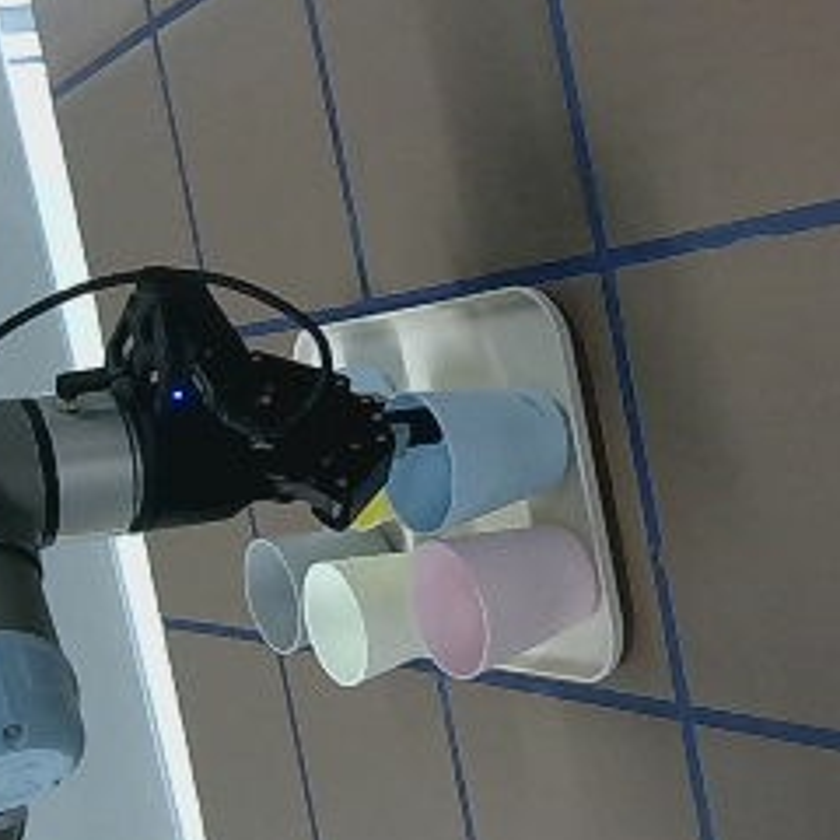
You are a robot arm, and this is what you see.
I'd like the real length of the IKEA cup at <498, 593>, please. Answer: Roughly 97 mm at its longest.
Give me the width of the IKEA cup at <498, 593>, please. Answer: Around 68 mm across.
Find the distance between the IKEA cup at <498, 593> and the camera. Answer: Maybe 841 mm.
